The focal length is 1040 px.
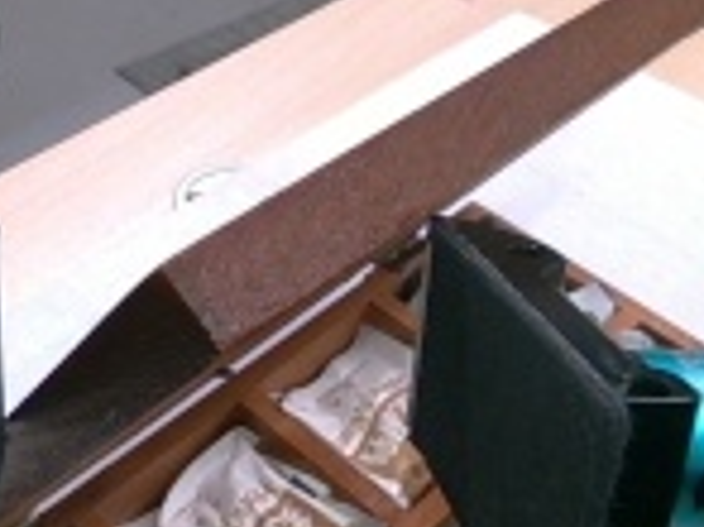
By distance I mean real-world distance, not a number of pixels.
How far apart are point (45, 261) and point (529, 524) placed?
1.143 ft

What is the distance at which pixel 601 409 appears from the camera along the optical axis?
81mm

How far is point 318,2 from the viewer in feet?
6.24

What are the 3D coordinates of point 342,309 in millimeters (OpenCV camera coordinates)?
(-4, 14, 332)

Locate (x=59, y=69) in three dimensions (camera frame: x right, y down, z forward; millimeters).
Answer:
(-461, -309, 1601)

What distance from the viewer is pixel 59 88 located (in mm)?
1560

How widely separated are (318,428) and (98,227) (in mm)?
176

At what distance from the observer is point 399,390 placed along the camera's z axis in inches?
12.71

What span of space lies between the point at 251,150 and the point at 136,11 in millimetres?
1357

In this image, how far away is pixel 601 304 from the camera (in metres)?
0.36

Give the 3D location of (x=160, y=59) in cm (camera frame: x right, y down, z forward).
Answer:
(-31.2, -33.1, 167.1)

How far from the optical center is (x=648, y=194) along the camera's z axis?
510 millimetres

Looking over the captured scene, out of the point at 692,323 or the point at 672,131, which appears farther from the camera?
the point at 672,131

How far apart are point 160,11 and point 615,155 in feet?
4.53

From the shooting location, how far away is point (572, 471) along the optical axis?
0.279ft

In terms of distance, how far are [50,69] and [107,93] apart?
10.9 centimetres

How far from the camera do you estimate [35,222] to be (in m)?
0.43

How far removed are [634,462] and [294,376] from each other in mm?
241

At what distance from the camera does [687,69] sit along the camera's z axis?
622 mm
